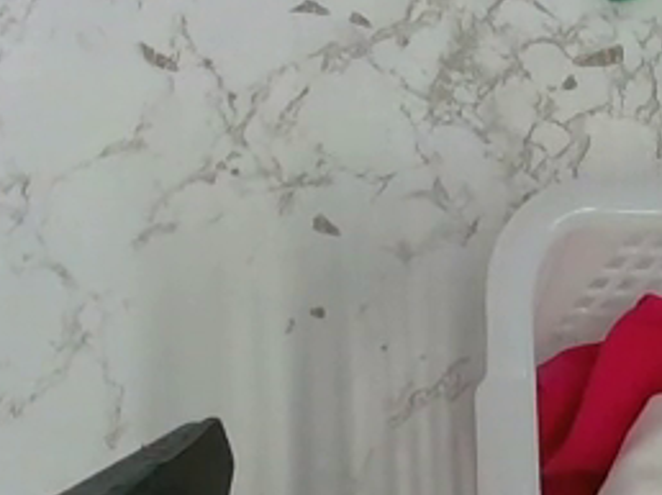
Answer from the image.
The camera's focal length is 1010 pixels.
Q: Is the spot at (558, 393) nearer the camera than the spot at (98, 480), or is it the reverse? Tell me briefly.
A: Closer: the spot at (98, 480)
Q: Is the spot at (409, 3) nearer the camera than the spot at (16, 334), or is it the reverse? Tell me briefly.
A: Closer: the spot at (16, 334)
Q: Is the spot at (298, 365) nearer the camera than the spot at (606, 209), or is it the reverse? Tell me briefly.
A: Closer: the spot at (606, 209)
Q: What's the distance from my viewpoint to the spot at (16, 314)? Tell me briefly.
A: Depth: 35.8 cm.
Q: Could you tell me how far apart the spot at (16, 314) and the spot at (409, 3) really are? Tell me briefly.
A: Close to 19.6 cm.
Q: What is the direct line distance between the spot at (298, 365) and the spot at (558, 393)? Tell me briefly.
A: 9.4 cm
